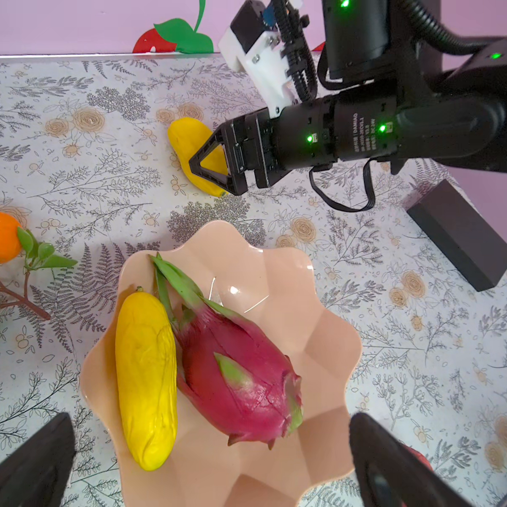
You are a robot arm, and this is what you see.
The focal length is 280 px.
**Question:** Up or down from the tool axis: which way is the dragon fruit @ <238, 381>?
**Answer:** down

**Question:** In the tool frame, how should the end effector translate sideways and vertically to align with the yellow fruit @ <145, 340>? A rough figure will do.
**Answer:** 5 cm left; 6 cm down

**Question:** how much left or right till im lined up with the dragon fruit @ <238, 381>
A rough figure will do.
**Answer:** 2 cm right

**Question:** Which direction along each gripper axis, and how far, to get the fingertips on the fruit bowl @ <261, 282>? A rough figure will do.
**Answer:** 5 cm right; 7 cm down; 21 cm forward

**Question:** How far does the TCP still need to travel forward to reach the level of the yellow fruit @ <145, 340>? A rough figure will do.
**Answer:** 11 cm

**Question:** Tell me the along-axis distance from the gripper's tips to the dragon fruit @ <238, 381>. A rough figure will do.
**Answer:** 9 cm

